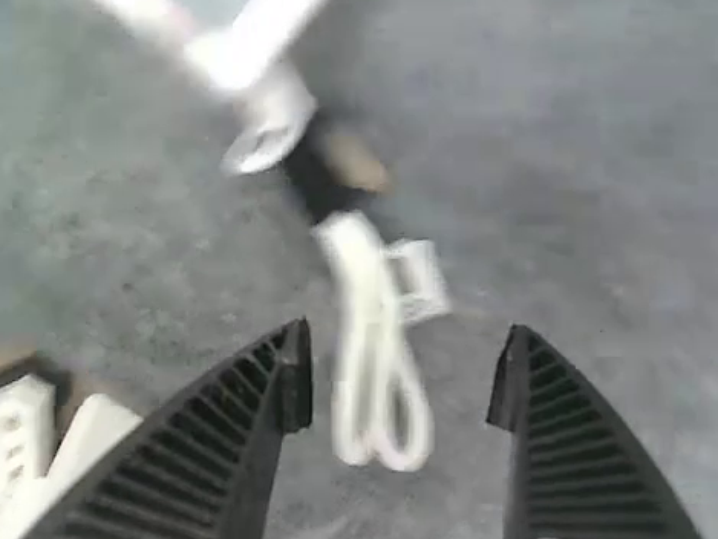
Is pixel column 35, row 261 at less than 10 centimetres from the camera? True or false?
False
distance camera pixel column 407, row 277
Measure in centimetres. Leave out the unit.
23.2
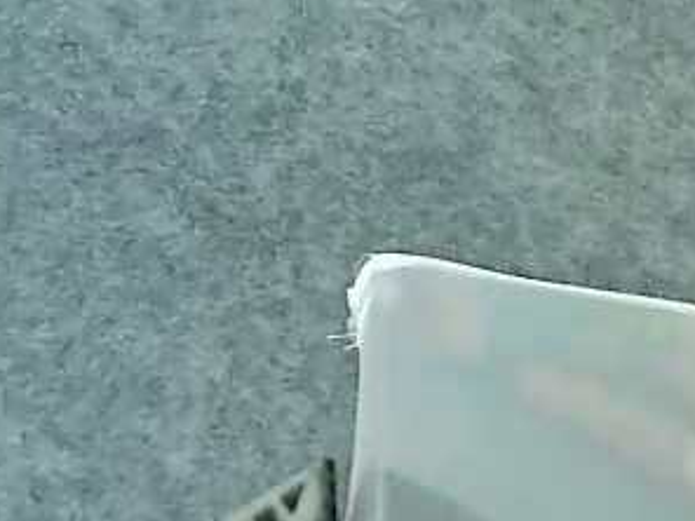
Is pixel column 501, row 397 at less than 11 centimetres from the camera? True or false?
False
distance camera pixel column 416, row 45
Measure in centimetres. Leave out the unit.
30.0
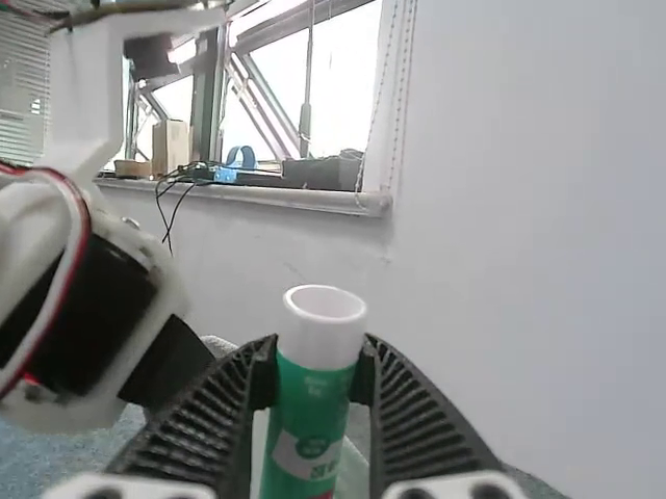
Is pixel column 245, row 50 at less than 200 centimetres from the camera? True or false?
True
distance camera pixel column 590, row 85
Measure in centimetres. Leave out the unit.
40.5
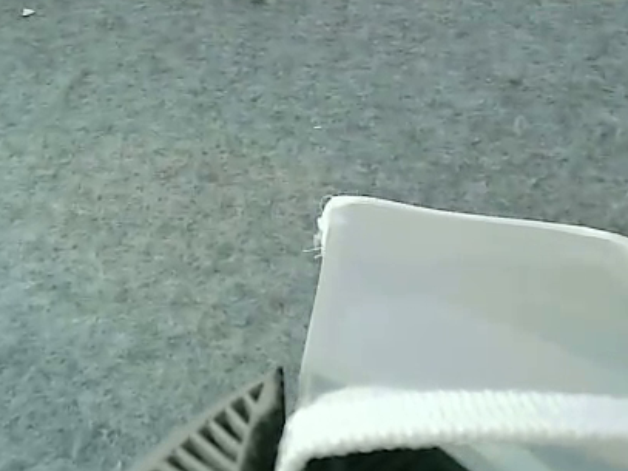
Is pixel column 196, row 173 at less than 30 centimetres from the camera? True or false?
False
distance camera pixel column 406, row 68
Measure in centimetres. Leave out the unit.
40.9
